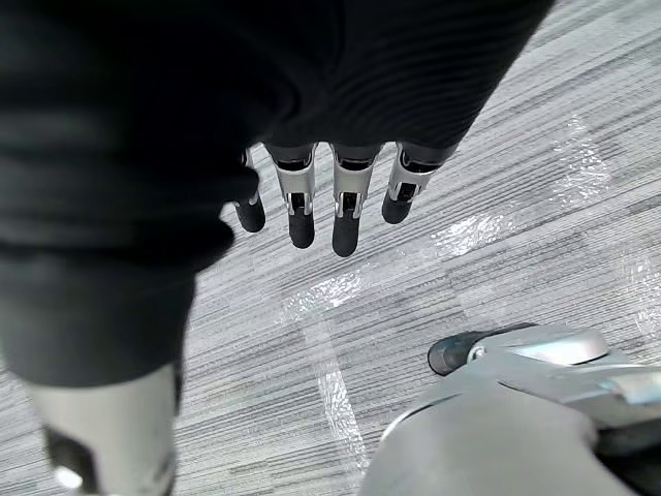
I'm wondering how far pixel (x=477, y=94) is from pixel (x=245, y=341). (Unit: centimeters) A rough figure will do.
approx. 68 centimeters
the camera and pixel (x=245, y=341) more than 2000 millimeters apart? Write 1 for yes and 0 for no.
0
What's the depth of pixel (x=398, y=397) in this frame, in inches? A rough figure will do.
approx. 22 inches
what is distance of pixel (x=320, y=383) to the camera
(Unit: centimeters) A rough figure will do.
approx. 60 centimeters
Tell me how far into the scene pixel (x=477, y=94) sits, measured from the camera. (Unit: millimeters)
approx. 64 millimeters
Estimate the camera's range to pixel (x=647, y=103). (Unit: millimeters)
approx. 494 millimeters
